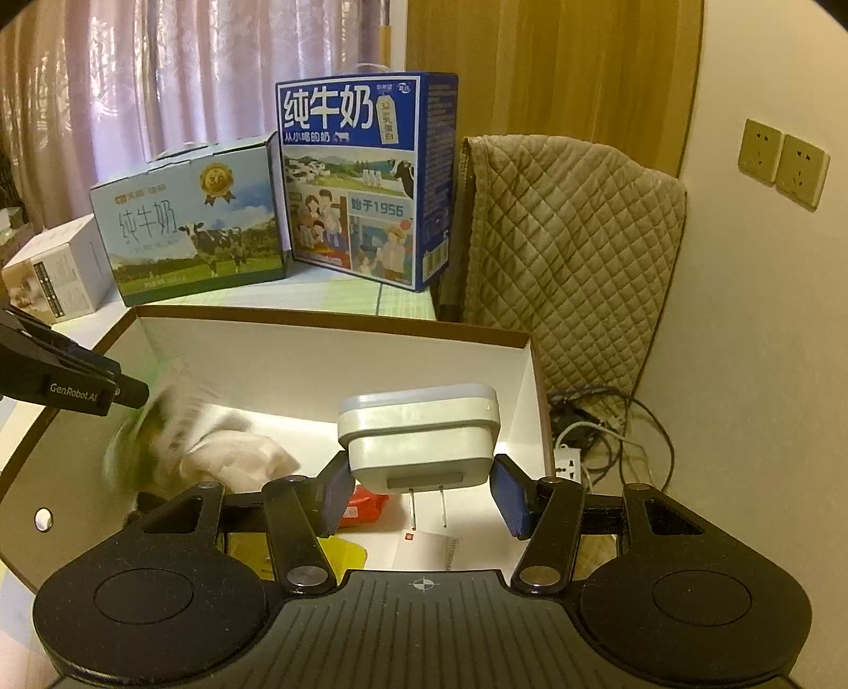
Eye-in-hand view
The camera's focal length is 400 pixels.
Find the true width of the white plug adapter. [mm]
47 mm
